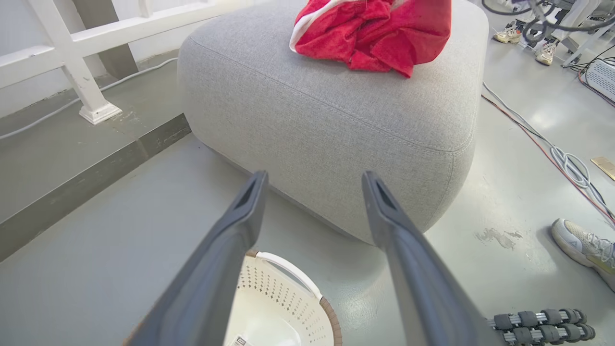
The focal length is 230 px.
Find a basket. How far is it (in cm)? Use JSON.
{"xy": [288, 297], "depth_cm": 37.8}
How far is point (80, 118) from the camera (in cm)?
55.7
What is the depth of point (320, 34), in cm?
31.5
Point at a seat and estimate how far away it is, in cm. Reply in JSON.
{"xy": [337, 120], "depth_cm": 31.9}
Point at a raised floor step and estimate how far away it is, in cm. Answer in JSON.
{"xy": [96, 168], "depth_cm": 48.6}
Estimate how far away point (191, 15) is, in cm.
64.5
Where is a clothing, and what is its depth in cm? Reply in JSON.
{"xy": [375, 33], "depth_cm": 31.4}
